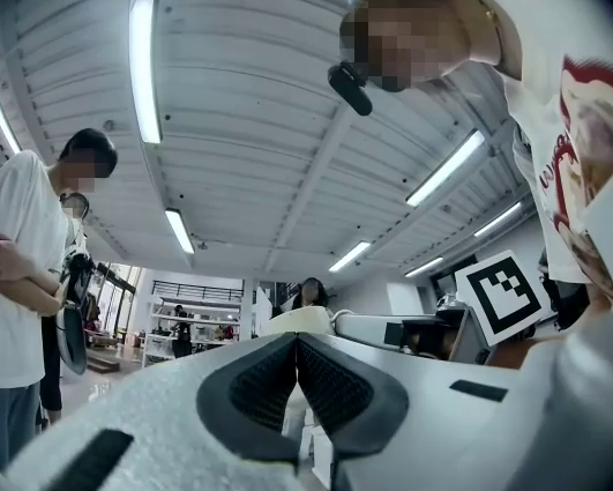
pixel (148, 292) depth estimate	17.7 feet
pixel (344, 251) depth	13.4 feet
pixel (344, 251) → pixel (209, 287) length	19.9 feet
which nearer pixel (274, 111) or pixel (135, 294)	Pixel (274, 111)
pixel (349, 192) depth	8.2 feet
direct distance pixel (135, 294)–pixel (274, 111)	27.1 feet
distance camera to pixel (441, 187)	8.1 feet
